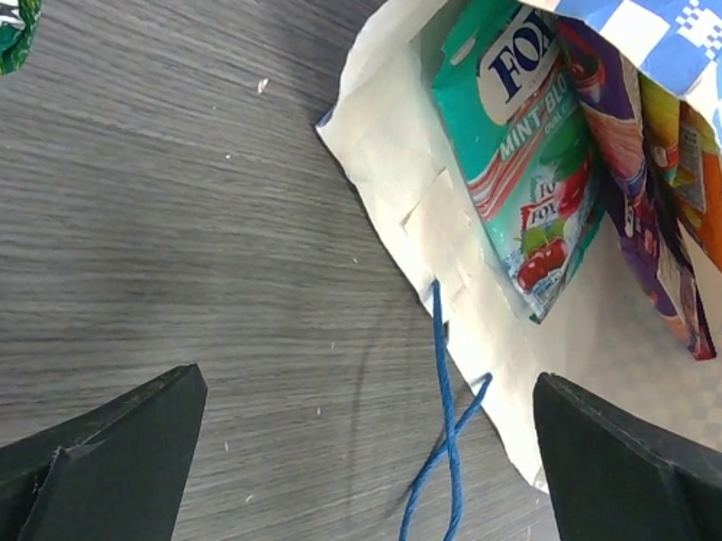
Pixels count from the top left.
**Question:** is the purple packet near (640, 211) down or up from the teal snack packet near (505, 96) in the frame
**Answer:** Down.

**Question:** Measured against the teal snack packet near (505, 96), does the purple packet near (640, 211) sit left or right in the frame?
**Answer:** Right.

